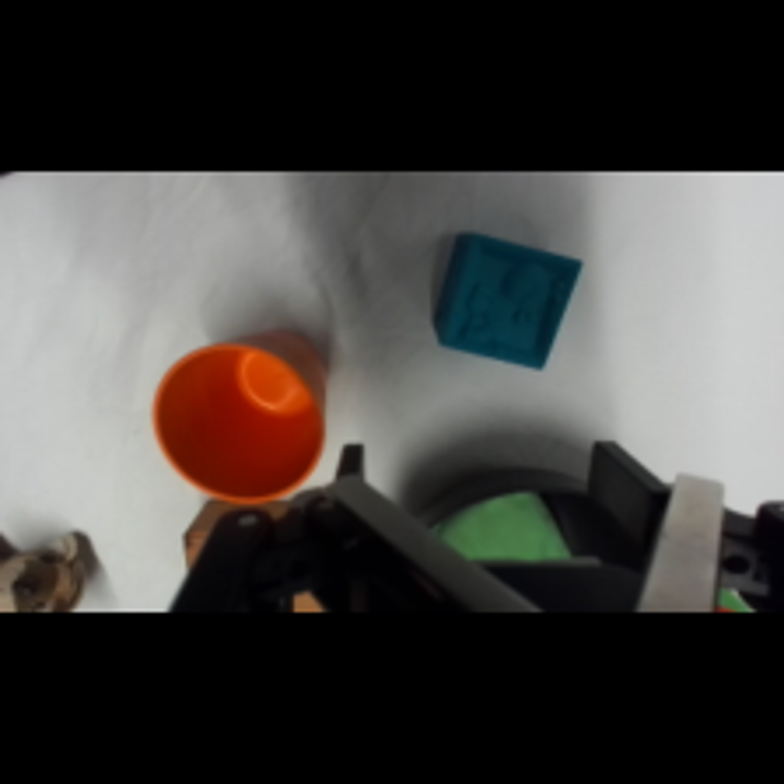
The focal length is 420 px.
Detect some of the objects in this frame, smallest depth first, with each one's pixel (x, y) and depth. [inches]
1. orange cup: [239, 421]; 10.0 in
2. green object: [516, 526]; 10.7 in
3. brown figurine: [50, 579]; 11.0 in
4. brown wooden block: [211, 512]; 11.2 in

